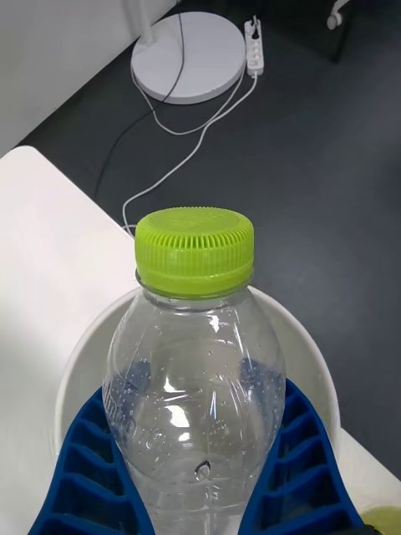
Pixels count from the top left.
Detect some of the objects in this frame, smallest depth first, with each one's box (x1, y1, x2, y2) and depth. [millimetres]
- white bucket: [54, 288, 340, 456]; 254 mm
- white power strip: [245, 16, 264, 77]; 1539 mm
- white round lamp base: [131, 12, 246, 104]; 1577 mm

